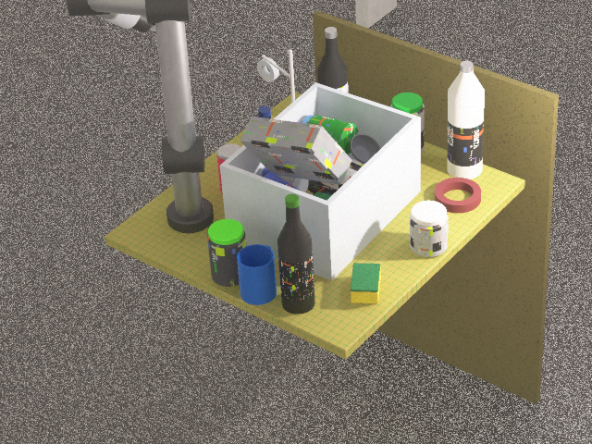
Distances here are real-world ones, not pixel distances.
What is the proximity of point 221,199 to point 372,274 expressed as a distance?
1.671 feet

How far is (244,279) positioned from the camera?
3.662m

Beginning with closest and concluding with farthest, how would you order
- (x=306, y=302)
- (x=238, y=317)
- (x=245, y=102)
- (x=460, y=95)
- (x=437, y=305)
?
(x=306, y=302)
(x=460, y=95)
(x=437, y=305)
(x=238, y=317)
(x=245, y=102)

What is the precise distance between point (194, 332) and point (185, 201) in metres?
1.109

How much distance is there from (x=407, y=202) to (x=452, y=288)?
67.5 centimetres

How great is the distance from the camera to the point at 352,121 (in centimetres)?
398.8

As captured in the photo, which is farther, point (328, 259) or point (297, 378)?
point (297, 378)

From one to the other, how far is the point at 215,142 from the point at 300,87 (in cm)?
44.4

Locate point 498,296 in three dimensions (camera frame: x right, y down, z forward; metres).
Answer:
(0.556, 0.205, 4.470)

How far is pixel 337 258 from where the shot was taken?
3.735 m

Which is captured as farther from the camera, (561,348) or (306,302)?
(561,348)

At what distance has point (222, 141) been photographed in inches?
224.58

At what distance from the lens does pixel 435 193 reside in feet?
12.964

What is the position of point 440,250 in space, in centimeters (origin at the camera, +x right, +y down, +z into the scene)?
(33.8, 6.6, 378.8)

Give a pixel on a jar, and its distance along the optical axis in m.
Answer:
[225, 251], 3.678 m

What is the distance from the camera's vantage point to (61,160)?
565.9 cm

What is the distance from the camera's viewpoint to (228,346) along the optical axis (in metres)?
4.864

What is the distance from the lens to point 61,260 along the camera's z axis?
5.224 m
